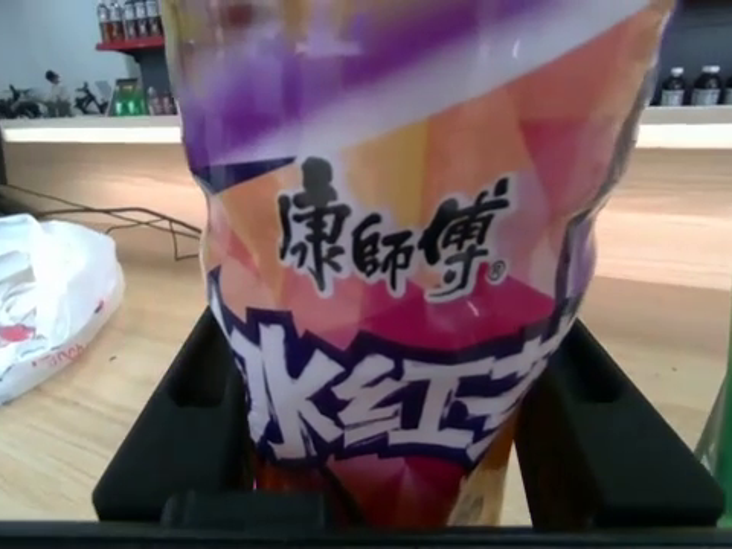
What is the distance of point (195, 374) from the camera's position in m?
0.087

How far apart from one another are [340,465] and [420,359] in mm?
23

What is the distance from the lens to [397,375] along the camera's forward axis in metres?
0.066

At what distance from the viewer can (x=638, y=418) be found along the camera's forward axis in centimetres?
7.8

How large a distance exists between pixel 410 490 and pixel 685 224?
1.633 ft

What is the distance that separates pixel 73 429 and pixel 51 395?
0.059 meters

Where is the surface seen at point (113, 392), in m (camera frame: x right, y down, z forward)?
(-0.208, 0.098, 0.397)

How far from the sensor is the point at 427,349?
65 mm

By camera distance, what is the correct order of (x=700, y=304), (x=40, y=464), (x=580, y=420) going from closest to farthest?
(x=580, y=420) → (x=40, y=464) → (x=700, y=304)

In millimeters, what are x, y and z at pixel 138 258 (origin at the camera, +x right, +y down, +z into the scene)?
(-314, -22, 665)

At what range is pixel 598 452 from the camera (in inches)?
2.83

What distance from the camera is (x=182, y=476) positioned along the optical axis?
6.7 centimetres

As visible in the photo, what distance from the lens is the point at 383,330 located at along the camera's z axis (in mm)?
63

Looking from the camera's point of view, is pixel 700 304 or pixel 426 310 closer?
pixel 426 310

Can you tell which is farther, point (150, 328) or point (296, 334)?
point (150, 328)

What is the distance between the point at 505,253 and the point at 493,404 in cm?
2.4

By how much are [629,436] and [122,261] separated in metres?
0.692

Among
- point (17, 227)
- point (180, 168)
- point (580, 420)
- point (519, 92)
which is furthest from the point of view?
point (180, 168)

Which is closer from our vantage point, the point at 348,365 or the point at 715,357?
the point at 348,365

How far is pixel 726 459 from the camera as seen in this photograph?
0.205 m

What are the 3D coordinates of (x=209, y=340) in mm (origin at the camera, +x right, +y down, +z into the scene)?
(-30, 13, 94)

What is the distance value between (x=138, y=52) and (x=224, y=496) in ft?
8.545

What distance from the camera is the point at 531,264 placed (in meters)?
0.063
